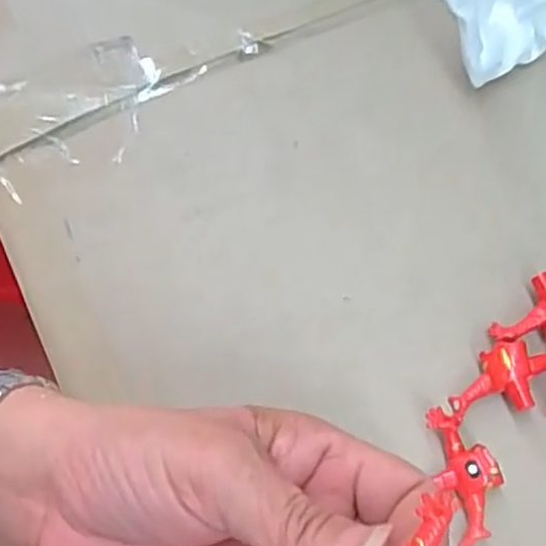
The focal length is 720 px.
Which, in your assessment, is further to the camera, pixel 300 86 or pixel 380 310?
pixel 300 86

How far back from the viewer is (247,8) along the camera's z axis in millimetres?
328

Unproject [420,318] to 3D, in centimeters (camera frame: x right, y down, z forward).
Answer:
(5.7, 1.9, 27.8)

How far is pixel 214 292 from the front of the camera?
285 mm

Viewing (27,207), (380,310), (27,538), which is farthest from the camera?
(27,207)

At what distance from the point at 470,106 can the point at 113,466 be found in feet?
0.691

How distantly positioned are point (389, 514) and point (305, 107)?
0.177 m

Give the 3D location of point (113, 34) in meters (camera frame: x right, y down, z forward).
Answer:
(-0.065, -0.094, 0.326)

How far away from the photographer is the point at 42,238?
0.302 meters

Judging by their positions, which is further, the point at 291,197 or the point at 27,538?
the point at 291,197

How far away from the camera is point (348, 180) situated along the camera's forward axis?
30.0 cm

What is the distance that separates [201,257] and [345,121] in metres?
0.081

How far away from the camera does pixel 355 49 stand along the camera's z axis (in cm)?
32.6

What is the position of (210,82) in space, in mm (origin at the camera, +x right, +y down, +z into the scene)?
(-25, -74, 319)

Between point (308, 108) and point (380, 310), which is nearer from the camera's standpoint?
point (380, 310)

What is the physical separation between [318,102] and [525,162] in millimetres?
87

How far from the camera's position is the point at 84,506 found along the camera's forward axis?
0.201m

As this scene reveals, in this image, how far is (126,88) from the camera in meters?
0.320

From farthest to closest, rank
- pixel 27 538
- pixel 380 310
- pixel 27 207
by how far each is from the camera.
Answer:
pixel 27 207, pixel 380 310, pixel 27 538

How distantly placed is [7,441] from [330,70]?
0.197 meters

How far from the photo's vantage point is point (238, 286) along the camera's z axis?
28.5 centimetres

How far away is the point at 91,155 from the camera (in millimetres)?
314

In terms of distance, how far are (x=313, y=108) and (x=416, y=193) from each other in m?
0.055
